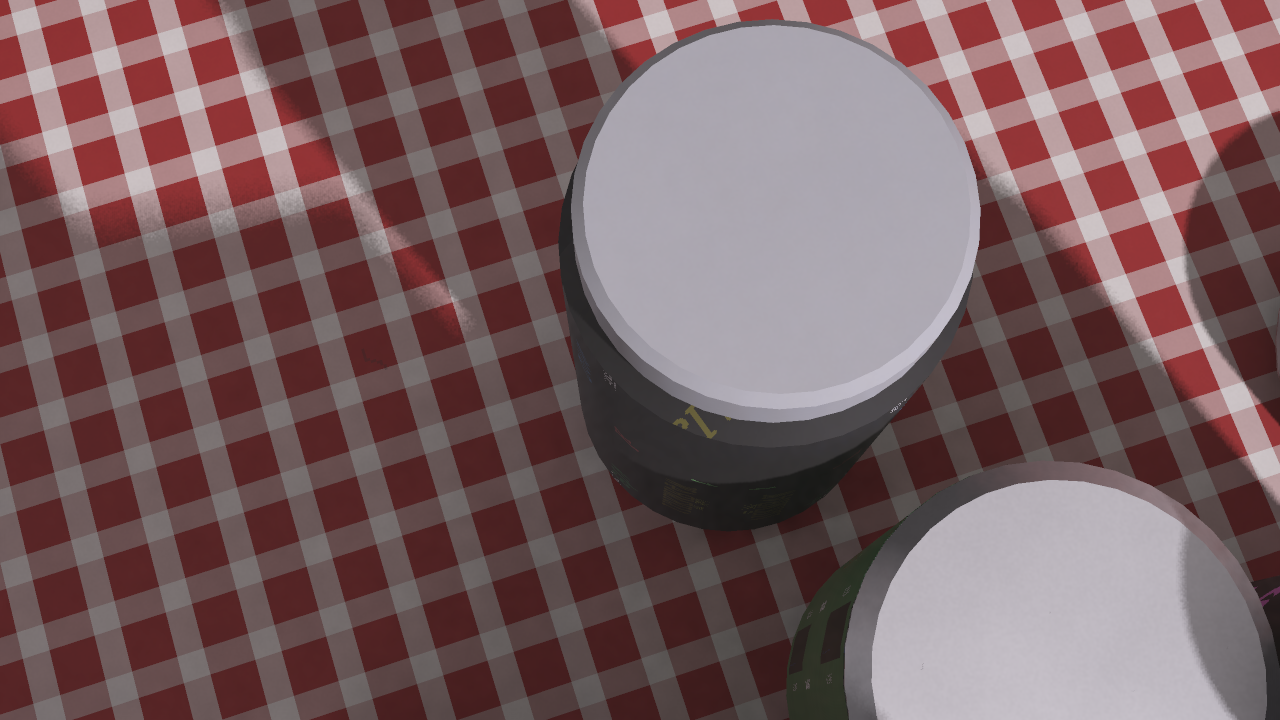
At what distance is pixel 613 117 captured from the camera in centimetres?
25.1

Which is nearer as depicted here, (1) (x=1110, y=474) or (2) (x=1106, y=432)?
(1) (x=1110, y=474)

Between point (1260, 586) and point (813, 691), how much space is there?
102mm

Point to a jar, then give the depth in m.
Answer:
(761,266), 0.245 m

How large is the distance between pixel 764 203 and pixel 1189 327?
18.3 centimetres

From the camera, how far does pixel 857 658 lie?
10.33 inches

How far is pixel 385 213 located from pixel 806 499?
0.13 metres

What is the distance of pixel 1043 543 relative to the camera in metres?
0.27

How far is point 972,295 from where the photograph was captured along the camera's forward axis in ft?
1.28

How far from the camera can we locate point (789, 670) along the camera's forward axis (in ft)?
1.17

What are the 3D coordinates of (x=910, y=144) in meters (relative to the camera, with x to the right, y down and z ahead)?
(0.043, -0.035, 0.250)

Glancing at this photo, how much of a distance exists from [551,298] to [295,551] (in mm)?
87

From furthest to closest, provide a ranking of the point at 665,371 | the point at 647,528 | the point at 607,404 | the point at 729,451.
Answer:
the point at 647,528, the point at 607,404, the point at 729,451, the point at 665,371

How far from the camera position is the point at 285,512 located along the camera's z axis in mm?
376

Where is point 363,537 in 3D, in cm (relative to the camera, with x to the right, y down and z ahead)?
(-6.6, 4.3, 37.5)

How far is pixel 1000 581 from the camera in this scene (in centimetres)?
26.3

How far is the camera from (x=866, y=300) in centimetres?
24.4

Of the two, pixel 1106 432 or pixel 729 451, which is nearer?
pixel 729 451
